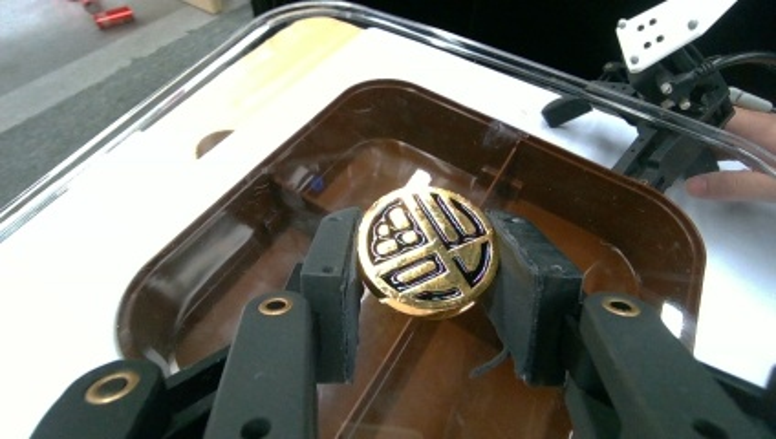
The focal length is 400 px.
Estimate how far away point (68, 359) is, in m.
0.23
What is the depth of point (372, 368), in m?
0.24
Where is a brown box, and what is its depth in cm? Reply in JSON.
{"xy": [632, 211], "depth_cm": 27.2}
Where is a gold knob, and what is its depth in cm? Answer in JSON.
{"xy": [427, 251], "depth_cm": 9.2}
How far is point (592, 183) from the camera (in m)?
0.28
